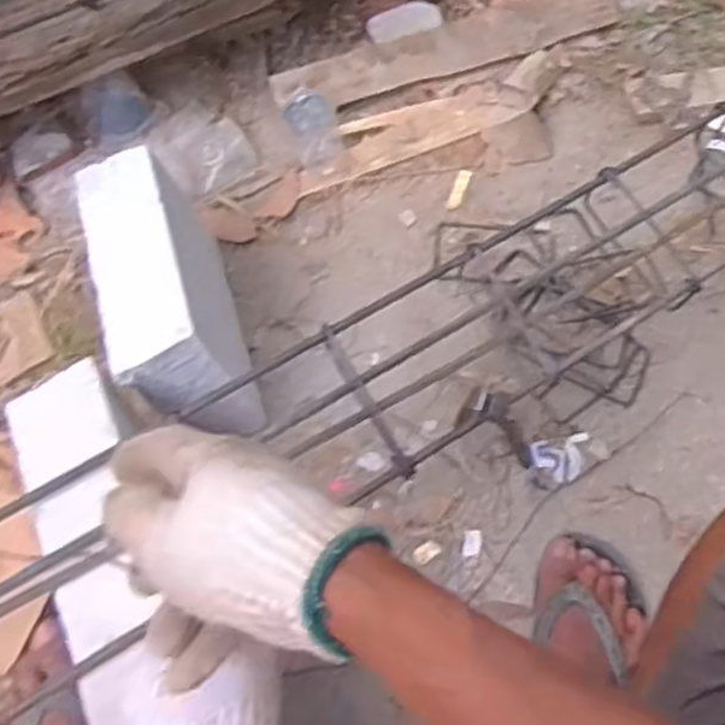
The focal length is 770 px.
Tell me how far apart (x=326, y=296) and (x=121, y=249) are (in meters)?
0.250

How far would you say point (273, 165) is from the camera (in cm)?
92.7

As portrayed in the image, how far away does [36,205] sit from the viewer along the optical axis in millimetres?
932

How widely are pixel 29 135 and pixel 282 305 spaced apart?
0.377 m

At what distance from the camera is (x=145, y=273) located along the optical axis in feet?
2.215

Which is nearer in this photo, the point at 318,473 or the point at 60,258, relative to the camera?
the point at 318,473

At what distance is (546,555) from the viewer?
0.770 meters

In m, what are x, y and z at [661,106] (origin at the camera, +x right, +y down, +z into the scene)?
(0.376, -0.320, 0.892)

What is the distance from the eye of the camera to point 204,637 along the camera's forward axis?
42.4 cm

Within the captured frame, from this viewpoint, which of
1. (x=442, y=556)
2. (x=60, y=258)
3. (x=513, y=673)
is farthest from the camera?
(x=60, y=258)

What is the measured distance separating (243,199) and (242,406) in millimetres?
264

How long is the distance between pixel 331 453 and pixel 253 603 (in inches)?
18.25

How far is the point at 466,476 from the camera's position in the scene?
2.663 ft

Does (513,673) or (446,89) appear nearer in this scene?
(513,673)

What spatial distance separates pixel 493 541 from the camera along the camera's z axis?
79.4 centimetres

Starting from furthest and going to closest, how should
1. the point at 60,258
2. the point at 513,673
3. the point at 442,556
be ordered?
the point at 60,258
the point at 442,556
the point at 513,673

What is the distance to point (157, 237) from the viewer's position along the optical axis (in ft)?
2.251

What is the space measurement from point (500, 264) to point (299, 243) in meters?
0.235

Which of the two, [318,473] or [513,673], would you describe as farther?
[318,473]

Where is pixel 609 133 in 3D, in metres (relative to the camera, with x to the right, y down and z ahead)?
(0.315, -0.291, 0.914)

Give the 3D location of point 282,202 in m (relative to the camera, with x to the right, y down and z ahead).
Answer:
(-0.094, -0.195, 0.911)

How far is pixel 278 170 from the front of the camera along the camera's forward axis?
925mm

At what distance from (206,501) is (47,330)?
55.9 centimetres
